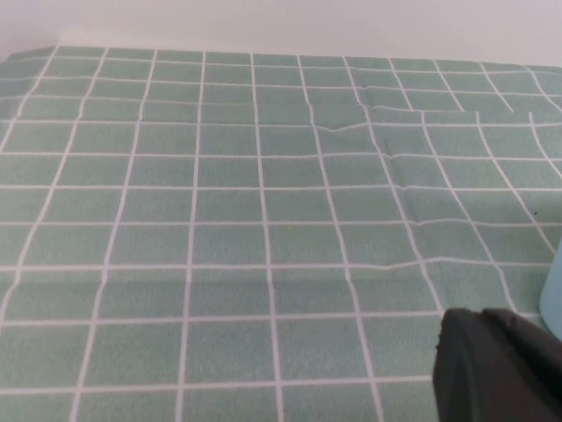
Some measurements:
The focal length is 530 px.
1. How far does the camera sit from the spot at pixel (41,240) (millimeters)? Number only.
354
2. Which one is more distant from the lens: the spot at pixel (67,27) or the spot at pixel (187,168)?
spot at pixel (67,27)
3. how far is it the spot at pixel (67,27) to the spot at pixel (485,170)
Report lengths in millimeters. Number only.
452
4. the spot at pixel (485,170) further from lens than the spot at pixel (295,243)
Return a boolean.
True
